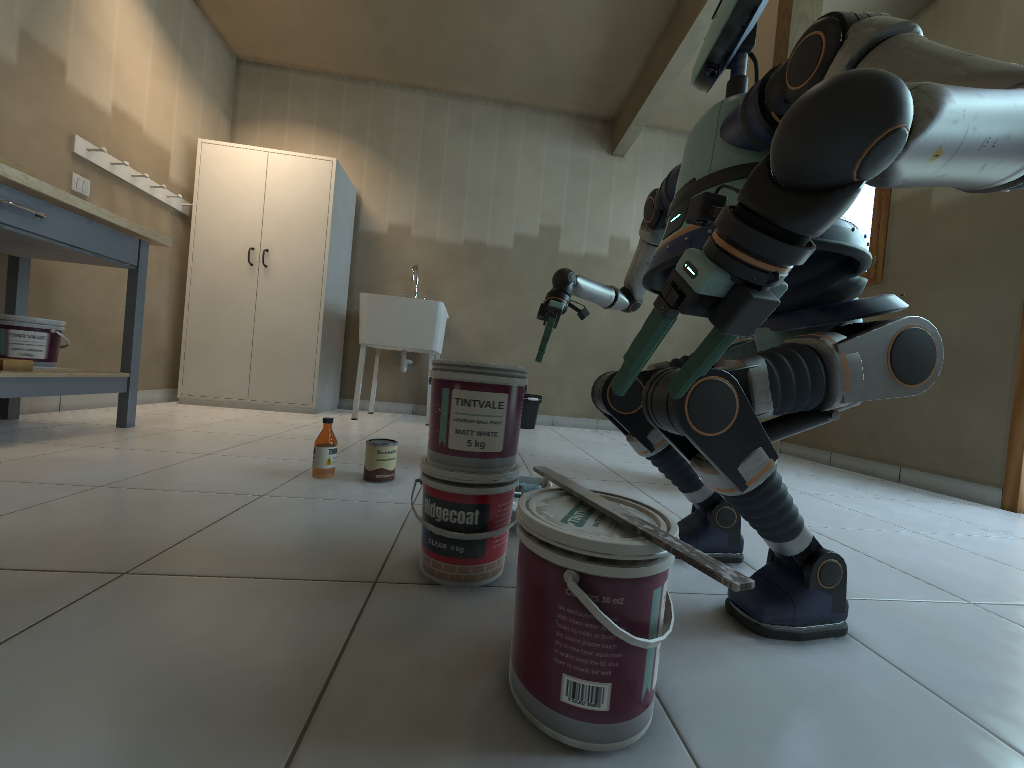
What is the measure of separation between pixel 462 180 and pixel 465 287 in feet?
2.941

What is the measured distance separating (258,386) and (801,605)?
3.003 m

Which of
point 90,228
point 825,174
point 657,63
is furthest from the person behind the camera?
point 657,63

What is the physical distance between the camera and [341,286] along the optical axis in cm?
291.7

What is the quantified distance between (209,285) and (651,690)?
3.237 metres

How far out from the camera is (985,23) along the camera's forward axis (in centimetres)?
186.2

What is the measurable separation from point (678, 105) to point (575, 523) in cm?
376.2

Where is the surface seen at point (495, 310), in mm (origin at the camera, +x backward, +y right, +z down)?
(-3206, -141, -629)

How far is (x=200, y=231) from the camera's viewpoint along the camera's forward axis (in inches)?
99.86

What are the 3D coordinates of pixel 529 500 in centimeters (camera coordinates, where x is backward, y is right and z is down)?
(-48.9, 2.3, 15.2)

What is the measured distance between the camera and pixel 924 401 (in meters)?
1.973

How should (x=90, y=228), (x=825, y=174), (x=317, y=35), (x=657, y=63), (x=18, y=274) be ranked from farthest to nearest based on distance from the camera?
(x=317, y=35) > (x=657, y=63) > (x=18, y=274) > (x=90, y=228) > (x=825, y=174)

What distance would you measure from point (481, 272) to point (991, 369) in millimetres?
3003

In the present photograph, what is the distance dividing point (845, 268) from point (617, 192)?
3.022 metres

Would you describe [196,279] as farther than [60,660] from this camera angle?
Yes

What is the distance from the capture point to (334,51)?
2.808 m

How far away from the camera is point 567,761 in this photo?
1.225ft

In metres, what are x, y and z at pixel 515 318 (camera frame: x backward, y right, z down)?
(-3.225, 0.030, -0.564)

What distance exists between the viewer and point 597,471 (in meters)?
1.669

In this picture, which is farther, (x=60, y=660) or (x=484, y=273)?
(x=484, y=273)

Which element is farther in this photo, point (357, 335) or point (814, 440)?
point (357, 335)

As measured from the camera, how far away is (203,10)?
2569 mm

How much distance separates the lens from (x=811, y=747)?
41.3 centimetres
